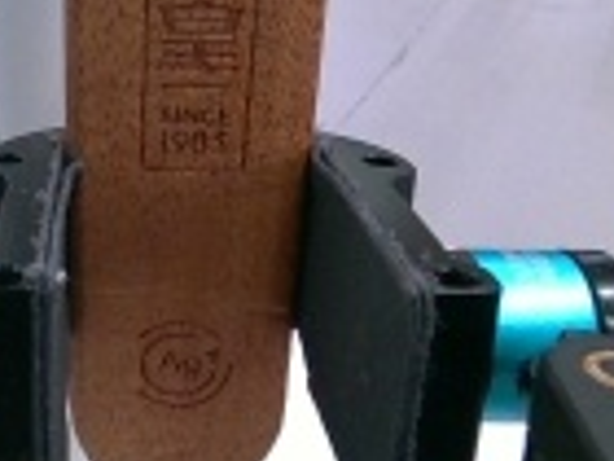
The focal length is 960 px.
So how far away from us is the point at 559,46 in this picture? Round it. Maybe 254 cm.
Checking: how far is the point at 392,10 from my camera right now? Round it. 261 cm or so.
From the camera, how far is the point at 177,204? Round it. That's 9 cm.
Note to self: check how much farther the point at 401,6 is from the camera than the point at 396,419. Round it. 257 cm.
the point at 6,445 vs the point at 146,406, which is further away The point at 146,406, I'd say.
